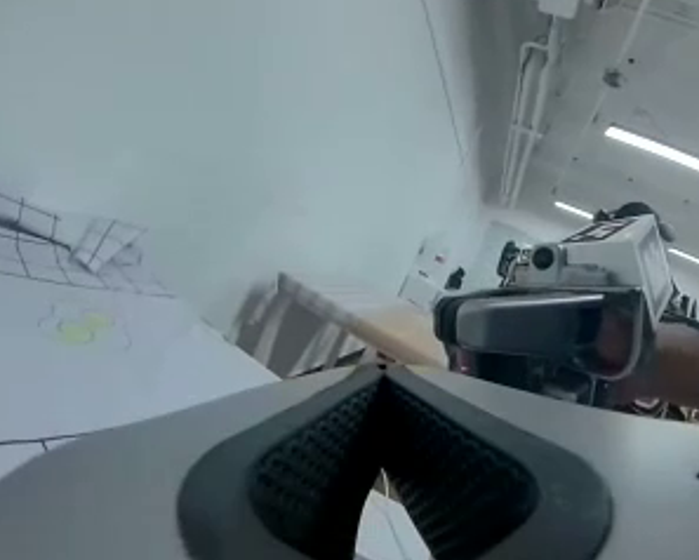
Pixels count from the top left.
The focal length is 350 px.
distant one of point column 410, row 285, point column 582, row 184 = Point column 582, row 184
nearer the camera, point column 521, row 97 or point column 391, row 97 = Point column 391, row 97
point column 217, row 394 depth value = 1.6 ft
dist point column 417, row 260 to point column 410, row 285 = 0.9 ft
point column 293, row 184 range from camera = 4.2 ft
point column 417, row 260 z distance from camera = 11.6 ft
point column 521, row 97 → point column 391, row 97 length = 6.4 ft
